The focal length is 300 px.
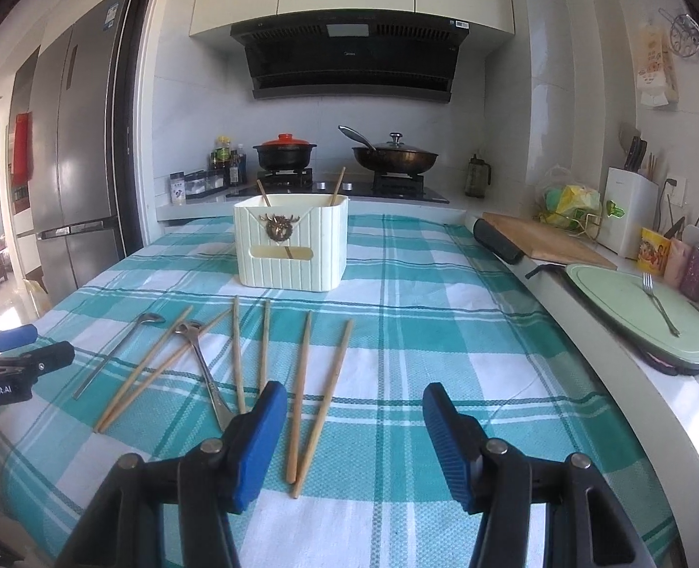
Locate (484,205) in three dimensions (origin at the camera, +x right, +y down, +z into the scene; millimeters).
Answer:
(493, -295, 1004)

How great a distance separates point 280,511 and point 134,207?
1042mm

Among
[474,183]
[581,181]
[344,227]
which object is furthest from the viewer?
[474,183]

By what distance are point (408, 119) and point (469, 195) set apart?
1.466ft

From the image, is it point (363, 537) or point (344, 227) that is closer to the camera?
point (363, 537)

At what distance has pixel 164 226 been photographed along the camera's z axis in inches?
36.23

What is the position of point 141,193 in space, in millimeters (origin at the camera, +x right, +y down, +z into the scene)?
(-695, -315, 799)

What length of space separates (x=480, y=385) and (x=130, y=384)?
0.352 meters

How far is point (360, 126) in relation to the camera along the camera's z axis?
1.258 meters

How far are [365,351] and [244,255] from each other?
237 millimetres

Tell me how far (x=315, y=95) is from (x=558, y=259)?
126.0cm

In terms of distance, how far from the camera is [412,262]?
1.805 feet

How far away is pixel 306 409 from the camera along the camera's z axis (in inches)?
9.24

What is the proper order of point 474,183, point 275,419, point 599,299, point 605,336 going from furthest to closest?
point 474,183 > point 599,299 > point 605,336 > point 275,419

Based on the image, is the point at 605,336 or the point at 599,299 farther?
the point at 599,299

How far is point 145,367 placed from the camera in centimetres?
26.3

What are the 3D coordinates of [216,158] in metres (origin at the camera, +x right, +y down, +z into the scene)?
(-0.599, -0.581, 1.191)

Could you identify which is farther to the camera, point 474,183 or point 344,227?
point 474,183

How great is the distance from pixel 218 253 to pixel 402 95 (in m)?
1.054

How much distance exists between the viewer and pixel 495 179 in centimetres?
108.0

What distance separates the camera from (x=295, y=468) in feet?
0.583

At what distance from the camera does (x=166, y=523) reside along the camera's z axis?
0.119 meters

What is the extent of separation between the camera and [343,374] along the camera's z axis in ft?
0.914
